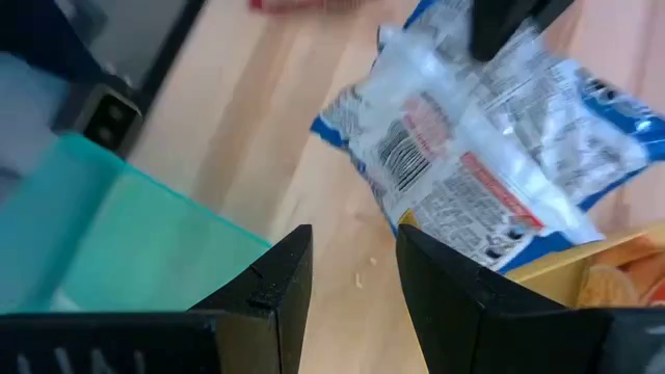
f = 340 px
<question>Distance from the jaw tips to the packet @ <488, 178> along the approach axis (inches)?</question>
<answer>0.4 in</answer>
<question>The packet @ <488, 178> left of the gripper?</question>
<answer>no</answer>
